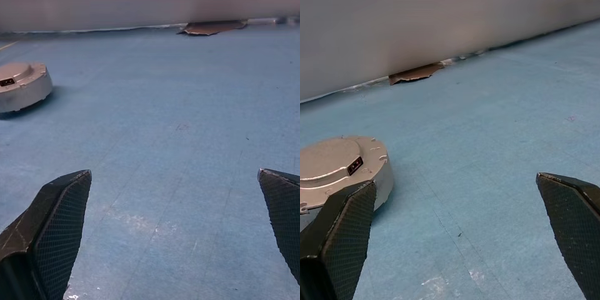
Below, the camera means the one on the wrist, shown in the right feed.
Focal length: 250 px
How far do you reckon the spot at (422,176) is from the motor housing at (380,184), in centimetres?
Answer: About 5.6 cm.
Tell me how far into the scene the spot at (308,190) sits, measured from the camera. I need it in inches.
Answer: 6.5 in or so.
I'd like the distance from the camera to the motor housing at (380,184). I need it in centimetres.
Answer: It's 18.5 cm away.
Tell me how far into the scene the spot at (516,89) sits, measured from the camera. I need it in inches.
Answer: Close to 14.9 in.
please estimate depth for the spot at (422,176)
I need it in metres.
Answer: I'd say 0.234 m.
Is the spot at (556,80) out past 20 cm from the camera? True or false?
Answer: true
